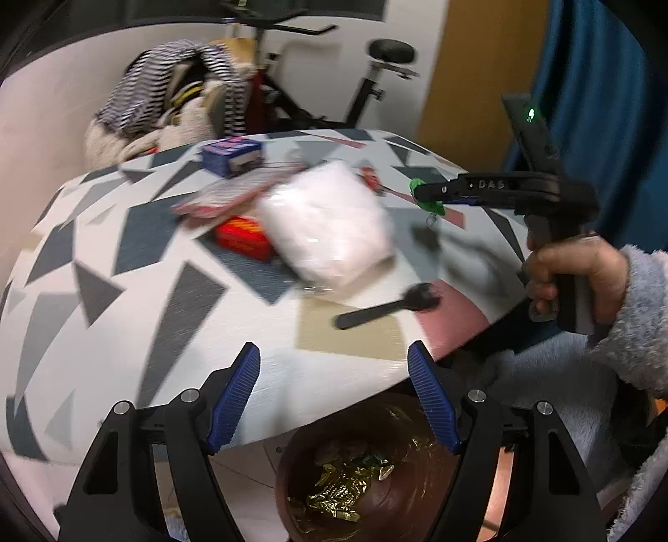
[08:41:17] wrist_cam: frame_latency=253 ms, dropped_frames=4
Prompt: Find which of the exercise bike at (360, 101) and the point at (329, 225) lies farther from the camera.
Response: exercise bike

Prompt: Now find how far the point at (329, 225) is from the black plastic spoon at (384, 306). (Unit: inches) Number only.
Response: 3.2

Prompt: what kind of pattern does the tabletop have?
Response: scattered geometric shapes on white

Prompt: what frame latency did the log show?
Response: 253 ms

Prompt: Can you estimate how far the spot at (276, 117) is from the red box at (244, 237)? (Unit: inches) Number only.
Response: 43.7

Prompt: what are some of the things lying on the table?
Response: a white package, a red box, a blue box and a black spoon

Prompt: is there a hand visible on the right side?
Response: yes, a hand is gripping a black device there.

